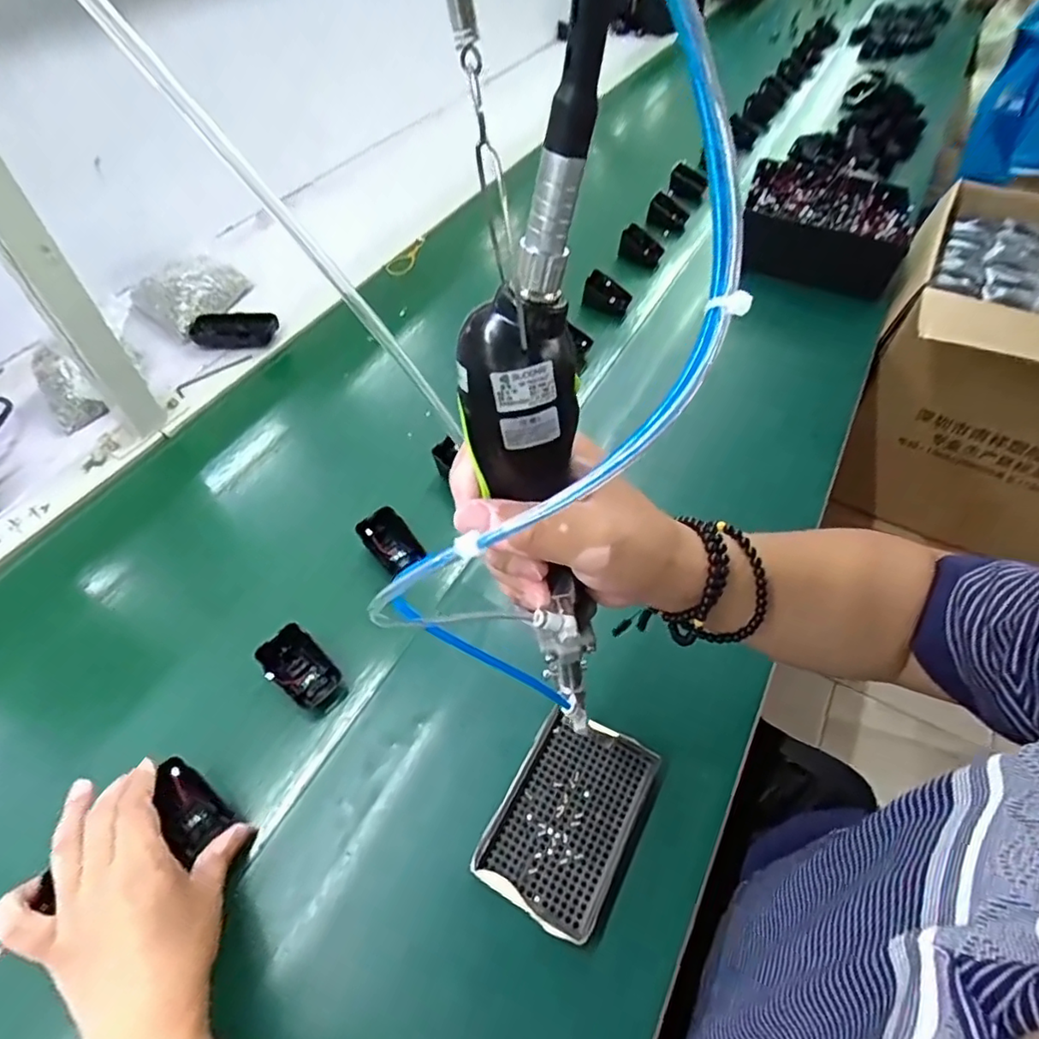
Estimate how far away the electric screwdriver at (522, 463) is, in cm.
27.2
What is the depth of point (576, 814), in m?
0.446
